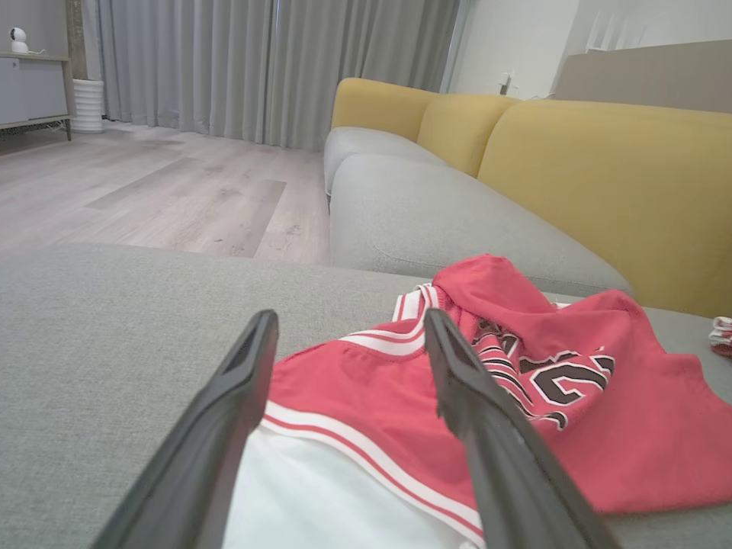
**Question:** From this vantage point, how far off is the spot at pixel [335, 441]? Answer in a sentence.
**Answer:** The z-distance from the camera to the spot at pixel [335, 441] is 205 millimetres.

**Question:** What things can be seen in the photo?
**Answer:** sofa, red garment, curtains, wooden floor, cabinet, gripper fingers

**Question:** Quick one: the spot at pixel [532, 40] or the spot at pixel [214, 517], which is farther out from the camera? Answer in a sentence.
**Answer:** Comparing how far the spot at pixel [214, 517] and the spot at pixel [532, 40] are from the camera, the farther is the spot at pixel [532, 40].

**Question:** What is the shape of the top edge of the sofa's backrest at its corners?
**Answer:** The corners of the backrest are rounded.

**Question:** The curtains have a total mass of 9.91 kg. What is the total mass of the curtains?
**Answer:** The curtains have a total mass of 9.91 kg.

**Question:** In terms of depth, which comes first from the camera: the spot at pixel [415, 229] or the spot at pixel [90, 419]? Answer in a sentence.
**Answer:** When the spot at pixel [415, 229] and the spot at pixel [90, 419] are compared by distance to the camera, the closer is the spot at pixel [90, 419].

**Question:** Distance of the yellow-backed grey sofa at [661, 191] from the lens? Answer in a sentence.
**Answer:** The yellow-backed grey sofa at [661, 191] is at a depth of 763 millimetres.

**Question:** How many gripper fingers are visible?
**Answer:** two gripper fingers

